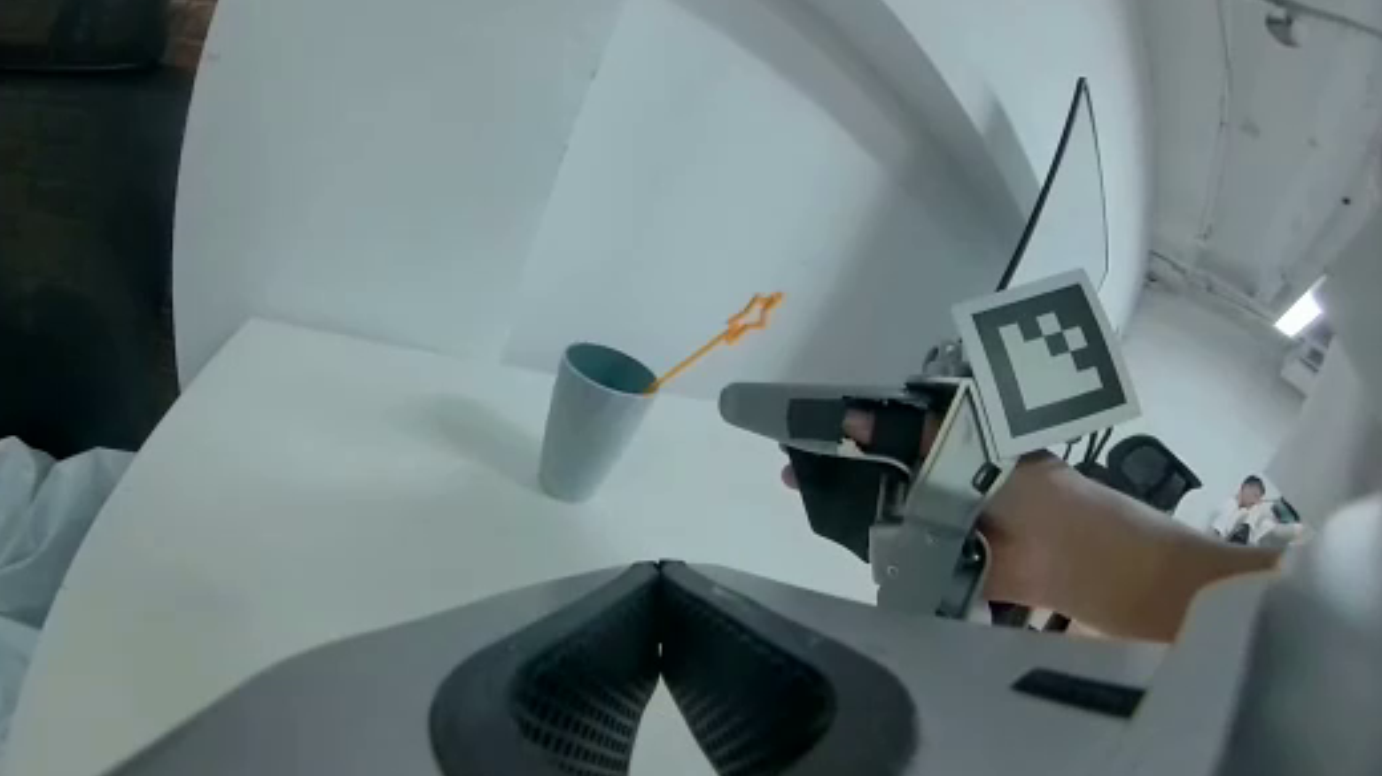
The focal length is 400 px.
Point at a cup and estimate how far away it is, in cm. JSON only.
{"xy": [599, 402], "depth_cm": 27.4}
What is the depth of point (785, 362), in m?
0.94
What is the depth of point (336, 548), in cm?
19.5
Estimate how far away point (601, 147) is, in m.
0.56
